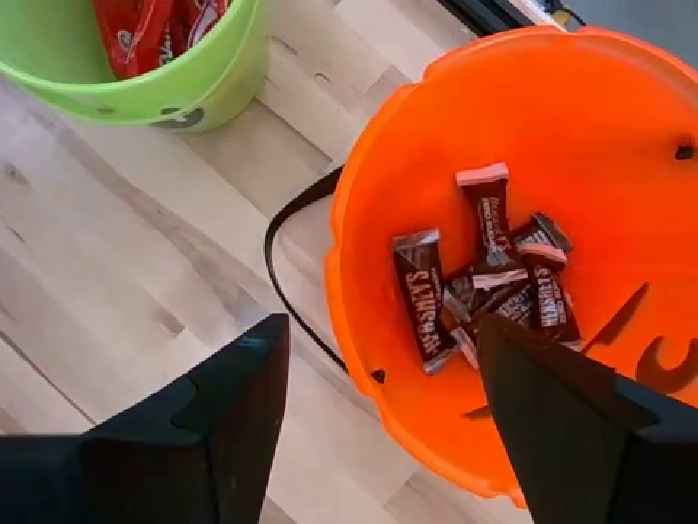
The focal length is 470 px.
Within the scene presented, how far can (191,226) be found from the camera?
12.31 inches

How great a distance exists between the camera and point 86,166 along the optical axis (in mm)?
315

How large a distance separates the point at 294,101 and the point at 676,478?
0.993ft

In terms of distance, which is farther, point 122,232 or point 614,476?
point 122,232

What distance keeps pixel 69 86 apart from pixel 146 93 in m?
0.030

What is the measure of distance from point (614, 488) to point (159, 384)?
0.298 m

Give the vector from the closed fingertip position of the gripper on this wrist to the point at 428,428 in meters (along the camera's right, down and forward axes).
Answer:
(0.022, 0.051, 0.086)

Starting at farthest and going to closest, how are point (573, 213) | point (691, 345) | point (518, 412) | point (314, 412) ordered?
point (314, 412) > point (573, 213) > point (691, 345) > point (518, 412)

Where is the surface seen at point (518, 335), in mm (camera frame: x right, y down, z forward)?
(33, 14, 92)

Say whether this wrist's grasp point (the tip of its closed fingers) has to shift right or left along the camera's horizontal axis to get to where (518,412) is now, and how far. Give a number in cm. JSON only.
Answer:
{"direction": "right", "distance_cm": 2.0}

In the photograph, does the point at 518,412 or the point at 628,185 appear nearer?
the point at 518,412

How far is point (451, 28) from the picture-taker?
1.031 feet

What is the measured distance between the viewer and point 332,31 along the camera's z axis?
31.6 centimetres

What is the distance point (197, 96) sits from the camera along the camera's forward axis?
0.225 meters

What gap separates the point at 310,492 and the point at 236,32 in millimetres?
269

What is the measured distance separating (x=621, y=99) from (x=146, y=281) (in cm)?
28.6

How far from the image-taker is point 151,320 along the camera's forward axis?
31.1 centimetres

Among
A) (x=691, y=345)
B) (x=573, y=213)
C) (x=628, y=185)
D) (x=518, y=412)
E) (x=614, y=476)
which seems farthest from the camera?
(x=573, y=213)

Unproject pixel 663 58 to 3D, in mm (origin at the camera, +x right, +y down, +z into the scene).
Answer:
(118, -76, 175)

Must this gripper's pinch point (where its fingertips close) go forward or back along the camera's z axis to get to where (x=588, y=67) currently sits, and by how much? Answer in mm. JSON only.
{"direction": "forward", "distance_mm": 81}

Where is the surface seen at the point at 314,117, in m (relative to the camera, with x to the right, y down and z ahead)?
(-0.023, -0.096, 0.314)

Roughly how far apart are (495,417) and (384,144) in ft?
0.419

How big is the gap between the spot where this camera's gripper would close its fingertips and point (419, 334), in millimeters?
180

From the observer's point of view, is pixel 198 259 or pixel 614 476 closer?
pixel 614 476

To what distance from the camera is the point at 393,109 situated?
0.574 ft

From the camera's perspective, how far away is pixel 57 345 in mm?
311

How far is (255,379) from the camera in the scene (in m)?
0.076
